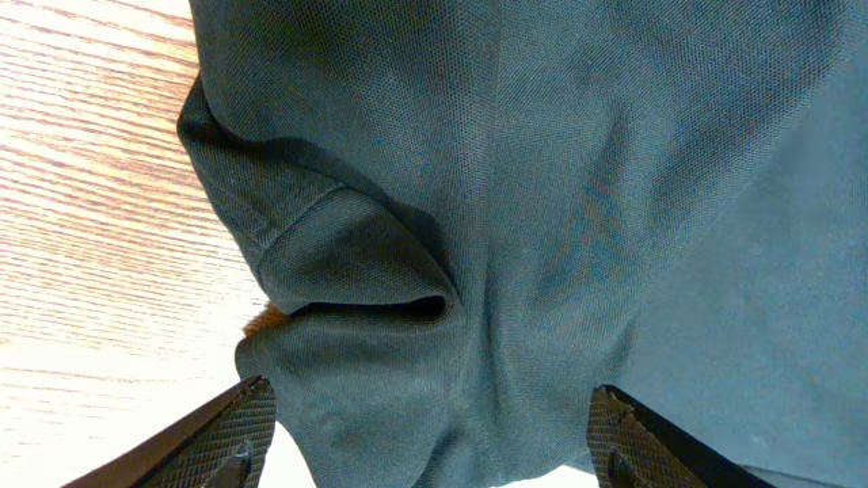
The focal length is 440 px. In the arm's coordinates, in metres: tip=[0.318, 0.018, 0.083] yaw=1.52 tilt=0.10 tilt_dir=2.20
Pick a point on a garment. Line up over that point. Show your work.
Garment: at (535, 187)
Where the gripper would land: (417, 258)
Gap right in the image: about 0.046 m
Gap up in the image: about 0.022 m
Image right, in the arm's axes = (cos(yaw), sin(yaw)) = (cos(1.52), sin(1.52)) = (0.051, 0.999)
Image up, in the arm's axes = (-sin(yaw), cos(yaw)) = (-0.999, 0.051)
Move = gap right * image right + gap up * image up = 0.046 * (0.051, 0.999) + 0.022 * (-0.999, 0.051) = (-0.020, 0.047) m
Goal = tip + move = (0.318, 0.018) + (-0.020, 0.047) = (0.298, 0.065) m
Length of the move = sqrt((-0.020)^2 + 0.047^2) = 0.051 m
Already lined up (within 0.02 m)? 0.051 >= 0.02, so no
